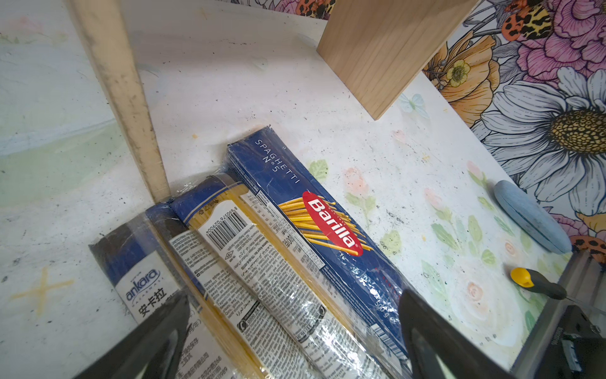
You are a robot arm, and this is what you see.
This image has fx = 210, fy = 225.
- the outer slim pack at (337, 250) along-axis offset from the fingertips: 3.9 inches
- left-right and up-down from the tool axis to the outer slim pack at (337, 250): right: 1.7 inches, down: 2.5 inches
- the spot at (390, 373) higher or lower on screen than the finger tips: lower
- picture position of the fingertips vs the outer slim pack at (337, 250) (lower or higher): lower
